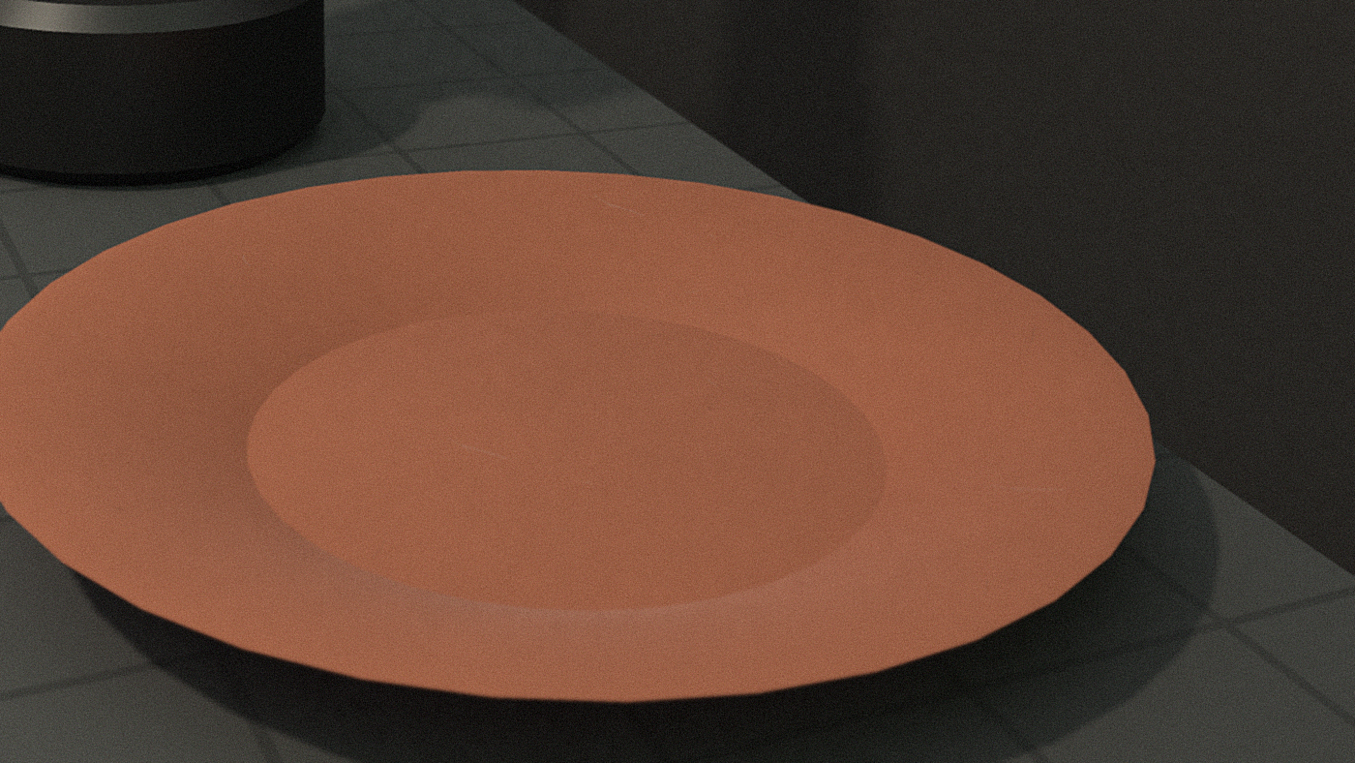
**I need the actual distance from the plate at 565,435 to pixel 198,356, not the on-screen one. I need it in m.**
0.056

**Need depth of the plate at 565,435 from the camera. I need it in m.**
0.290

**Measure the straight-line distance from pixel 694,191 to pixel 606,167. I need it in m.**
0.057

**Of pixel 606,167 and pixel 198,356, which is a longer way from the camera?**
pixel 606,167

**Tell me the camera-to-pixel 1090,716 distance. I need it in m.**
0.241

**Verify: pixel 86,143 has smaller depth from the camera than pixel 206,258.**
no

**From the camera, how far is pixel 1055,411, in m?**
0.287

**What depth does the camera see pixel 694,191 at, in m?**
0.352

